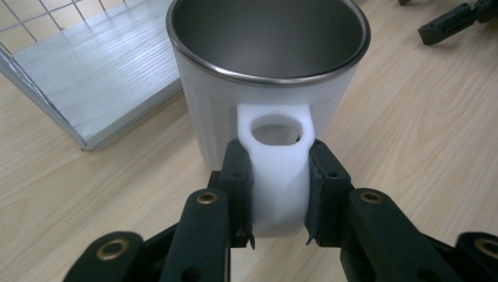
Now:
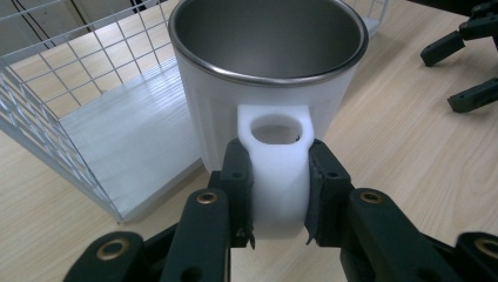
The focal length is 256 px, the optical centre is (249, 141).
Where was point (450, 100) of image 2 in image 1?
[421, 30]
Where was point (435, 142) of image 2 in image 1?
[405, 71]
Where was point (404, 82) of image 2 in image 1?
[378, 19]
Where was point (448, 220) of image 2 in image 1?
[413, 136]
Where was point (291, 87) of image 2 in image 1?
moved
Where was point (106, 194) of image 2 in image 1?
[67, 121]
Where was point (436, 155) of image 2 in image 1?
[405, 82]
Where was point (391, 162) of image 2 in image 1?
[362, 89]
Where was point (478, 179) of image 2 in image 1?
[443, 101]
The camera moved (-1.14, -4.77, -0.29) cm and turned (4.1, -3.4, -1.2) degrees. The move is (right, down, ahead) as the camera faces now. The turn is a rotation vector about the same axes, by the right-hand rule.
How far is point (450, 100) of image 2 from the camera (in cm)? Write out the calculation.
Same point in image 1: (421, 30)
Lens distortion: small
Without the rotation = (421, 30) rotated by (-4.1, 3.4, 1.2) degrees = (441, 51)
Parallax in y = 51 - 100 = -49 px
Pixels from centre = 51 - 141 = -90 px
Depth = (focal length * move down - pixels from centre * move ahead) / parallax = (256 * (-4.77) - (-90) * (-0.29)) / (-49) = (-1221.12 - 26.1) / (-49) = -1247.22 / (-49) = 25.5 cm
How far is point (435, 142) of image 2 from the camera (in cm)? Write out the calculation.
Same point in image 1: (405, 71)
Lens distortion: small
Without the rotation = (405, 71) rotated by (-4.1, 3.4, 1.2) degrees = (425, 92)
Parallax in y = 92 - 142 = -50 px
Pixels from centre = 92 - 141 = -49 px
Depth = (focal length * move down - pixels from centre * move ahead) / parallax = (256 * (-4.77) - (-49) * (-0.29)) / (-50) = (-1221.12 - 14.21) / (-50) = -1235.33 / (-50) = 24.7 cm
